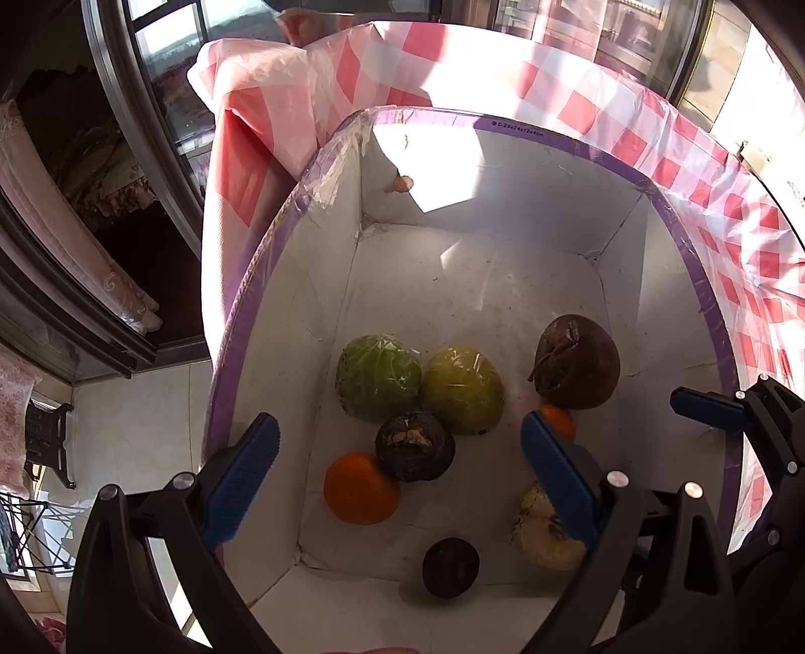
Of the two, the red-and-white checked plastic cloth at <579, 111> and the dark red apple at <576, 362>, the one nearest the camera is the dark red apple.
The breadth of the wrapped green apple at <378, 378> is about 0.053 m.
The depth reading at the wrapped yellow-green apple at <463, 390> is 0.184 m.
